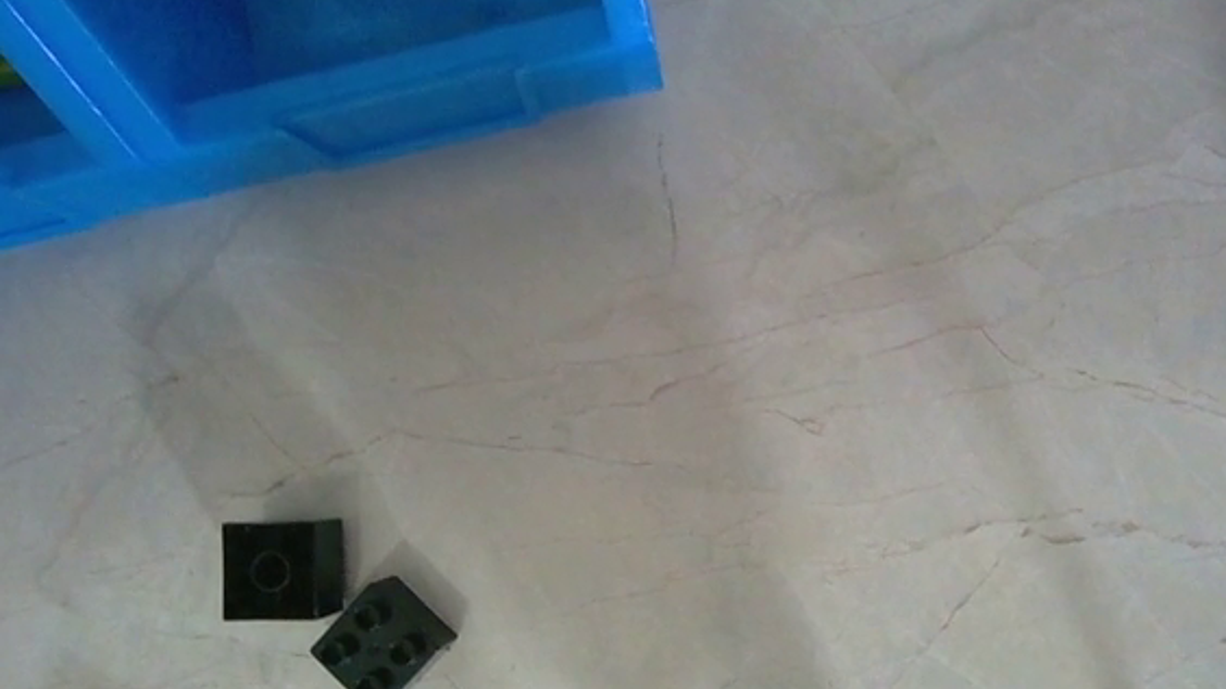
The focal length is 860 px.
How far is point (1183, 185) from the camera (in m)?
0.28
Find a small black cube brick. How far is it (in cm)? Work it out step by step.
Location: (388, 631)
Endpoints: (341, 682), (421, 602)
Size in pixels = √((421 − 341)² + (682 − 602)²) = 113 px
Physical size ≈ 3.5 cm
Depth = focal length × physical size / size in pixels = 860 × 3.5 / 113 = 26.6 cm
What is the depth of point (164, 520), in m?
0.30
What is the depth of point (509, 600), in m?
0.29
